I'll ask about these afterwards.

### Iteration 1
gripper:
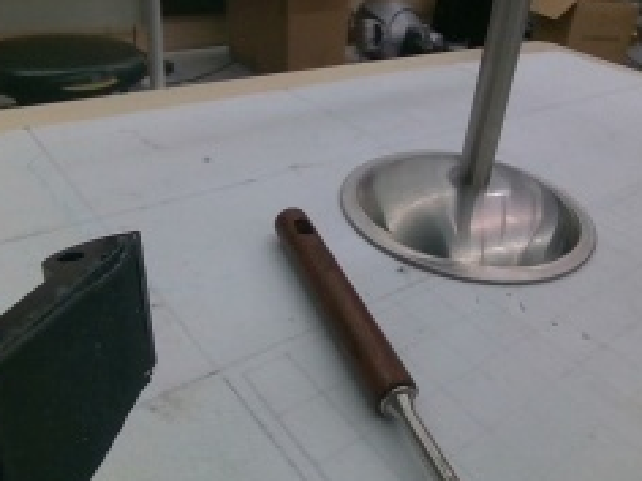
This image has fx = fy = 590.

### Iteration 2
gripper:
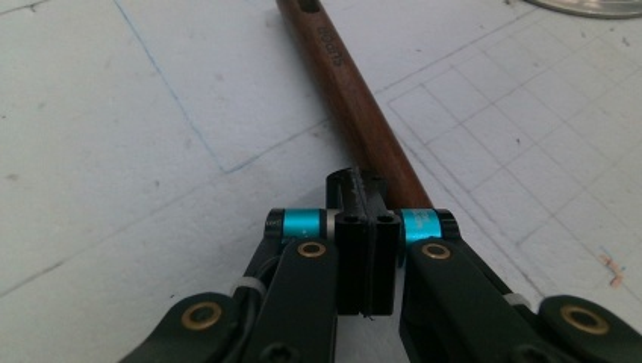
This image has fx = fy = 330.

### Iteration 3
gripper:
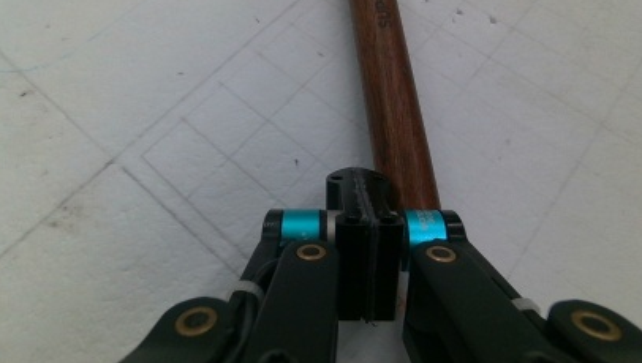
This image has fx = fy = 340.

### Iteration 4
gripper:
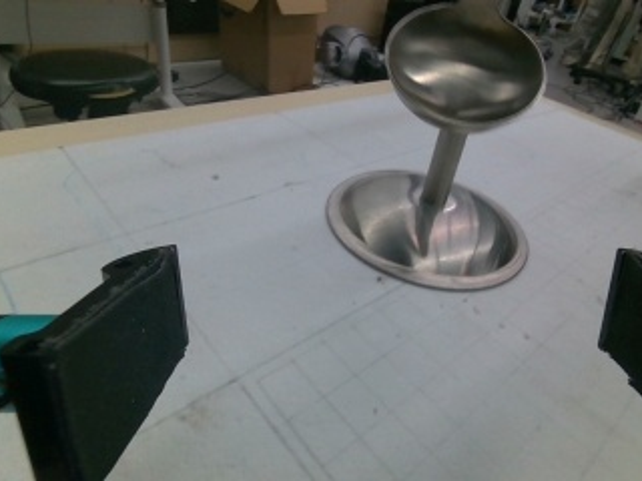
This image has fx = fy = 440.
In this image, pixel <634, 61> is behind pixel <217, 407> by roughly 280.5 cm.
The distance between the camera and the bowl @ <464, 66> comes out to 24.7 cm.
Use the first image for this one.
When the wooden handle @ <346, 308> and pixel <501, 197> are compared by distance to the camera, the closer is the wooden handle @ <346, 308>.
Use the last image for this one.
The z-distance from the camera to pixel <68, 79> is 99.8 cm.
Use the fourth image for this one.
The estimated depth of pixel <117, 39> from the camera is 180.5 cm.
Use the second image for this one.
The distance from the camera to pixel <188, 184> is 11.3 cm.
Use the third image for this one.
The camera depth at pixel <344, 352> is 9.8 cm.
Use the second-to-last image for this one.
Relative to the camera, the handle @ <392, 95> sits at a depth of 9.5 cm.
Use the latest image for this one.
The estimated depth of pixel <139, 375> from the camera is 7.5 cm.
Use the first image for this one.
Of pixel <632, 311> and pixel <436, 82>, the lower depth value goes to pixel <632, 311>.
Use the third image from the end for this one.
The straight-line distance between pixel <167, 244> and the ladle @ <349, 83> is 7.9 cm.
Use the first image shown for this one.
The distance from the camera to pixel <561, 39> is 274.5 cm.
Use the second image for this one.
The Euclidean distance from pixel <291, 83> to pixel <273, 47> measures 2.3 cm.
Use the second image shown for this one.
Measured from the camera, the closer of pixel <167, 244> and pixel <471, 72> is pixel <167, 244>.
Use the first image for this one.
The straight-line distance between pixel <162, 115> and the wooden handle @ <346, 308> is 25.2 cm.
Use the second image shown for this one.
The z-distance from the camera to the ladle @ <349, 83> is 11.1 cm.
